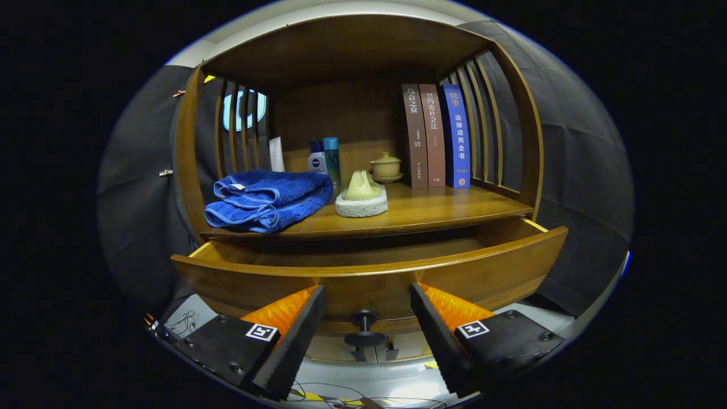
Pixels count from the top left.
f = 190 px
depth from camera for the drawer at (369, 272)
Use metres. 0.132 m
Along the viewing direction, how far away is the spot at (383, 209) (metres)? 0.246 m
